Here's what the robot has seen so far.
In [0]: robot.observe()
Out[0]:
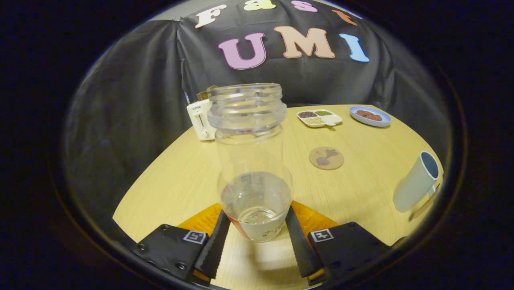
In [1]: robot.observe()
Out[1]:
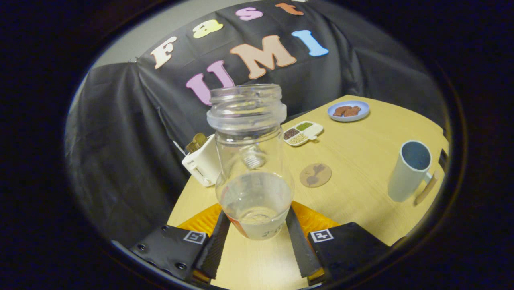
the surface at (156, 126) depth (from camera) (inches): 25.6
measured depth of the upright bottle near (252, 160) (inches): 3.0
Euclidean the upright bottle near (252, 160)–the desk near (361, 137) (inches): 16.6
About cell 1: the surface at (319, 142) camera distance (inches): 16.0
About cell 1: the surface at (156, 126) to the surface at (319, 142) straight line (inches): 36.5
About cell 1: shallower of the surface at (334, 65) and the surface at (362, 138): surface at (362, 138)
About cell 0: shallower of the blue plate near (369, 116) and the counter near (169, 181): counter
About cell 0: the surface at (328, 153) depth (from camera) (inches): 11.2
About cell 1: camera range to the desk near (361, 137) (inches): 13.2
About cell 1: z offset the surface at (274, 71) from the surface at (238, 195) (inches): 21.6
